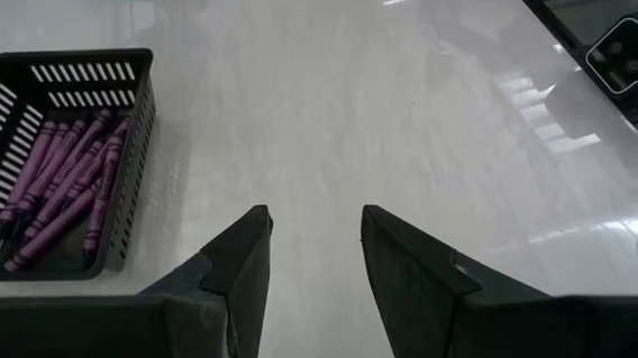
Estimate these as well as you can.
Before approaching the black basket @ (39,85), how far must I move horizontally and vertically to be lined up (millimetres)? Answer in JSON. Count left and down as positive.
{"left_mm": 194, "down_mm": -15}
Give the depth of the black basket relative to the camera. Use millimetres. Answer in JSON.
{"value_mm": 273}
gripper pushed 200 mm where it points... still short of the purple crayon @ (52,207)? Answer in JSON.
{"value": false}
